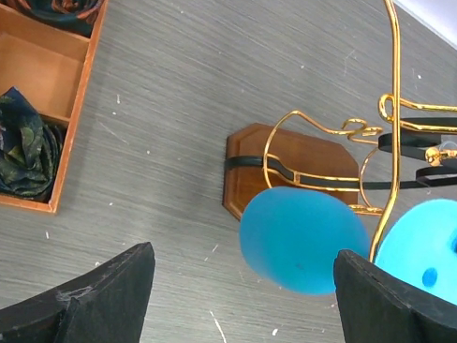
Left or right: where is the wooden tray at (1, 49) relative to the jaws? Left.
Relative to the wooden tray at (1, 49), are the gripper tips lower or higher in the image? Lower.
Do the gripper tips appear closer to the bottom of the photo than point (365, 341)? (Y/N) N.
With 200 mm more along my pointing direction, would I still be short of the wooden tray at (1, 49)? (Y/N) Y.
